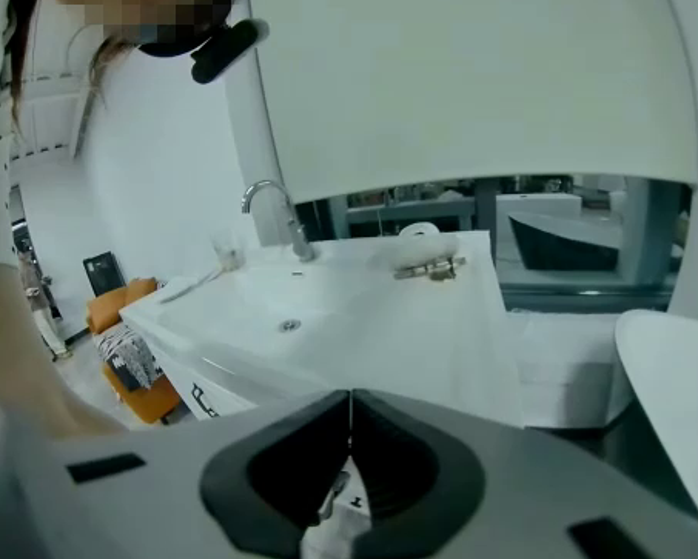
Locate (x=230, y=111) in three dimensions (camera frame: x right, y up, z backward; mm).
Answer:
(-428, 595, -666)

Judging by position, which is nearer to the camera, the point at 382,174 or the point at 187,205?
the point at 382,174

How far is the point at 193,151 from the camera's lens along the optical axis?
2.659 feet

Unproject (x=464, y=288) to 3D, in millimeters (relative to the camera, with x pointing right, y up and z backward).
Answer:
(195, -17, -368)

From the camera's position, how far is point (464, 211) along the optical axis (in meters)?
1.131

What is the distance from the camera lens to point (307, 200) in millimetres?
896

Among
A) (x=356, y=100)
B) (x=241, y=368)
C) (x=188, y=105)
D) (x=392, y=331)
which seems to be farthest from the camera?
(x=188, y=105)

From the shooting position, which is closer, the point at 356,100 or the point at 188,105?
the point at 356,100

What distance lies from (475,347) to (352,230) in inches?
53.21

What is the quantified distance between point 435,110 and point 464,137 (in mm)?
120

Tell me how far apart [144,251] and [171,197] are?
0.882 metres

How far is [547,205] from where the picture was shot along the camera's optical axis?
7.317ft

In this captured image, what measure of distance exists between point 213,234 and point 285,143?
1.480ft

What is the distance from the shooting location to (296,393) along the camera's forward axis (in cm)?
21.8

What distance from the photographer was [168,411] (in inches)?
34.40

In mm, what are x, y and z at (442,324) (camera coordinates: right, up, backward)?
(127, -61, -300)

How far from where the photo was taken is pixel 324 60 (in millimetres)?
611

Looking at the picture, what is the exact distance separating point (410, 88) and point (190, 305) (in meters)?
0.946

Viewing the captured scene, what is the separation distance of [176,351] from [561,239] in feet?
5.167

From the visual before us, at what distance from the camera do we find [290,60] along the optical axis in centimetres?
65.2

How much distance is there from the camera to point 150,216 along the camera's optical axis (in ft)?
4.022

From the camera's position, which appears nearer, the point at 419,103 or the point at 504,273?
the point at 419,103

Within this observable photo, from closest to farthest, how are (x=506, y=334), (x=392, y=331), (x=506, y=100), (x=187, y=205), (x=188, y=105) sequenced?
(x=506, y=334) < (x=392, y=331) < (x=506, y=100) < (x=188, y=105) < (x=187, y=205)
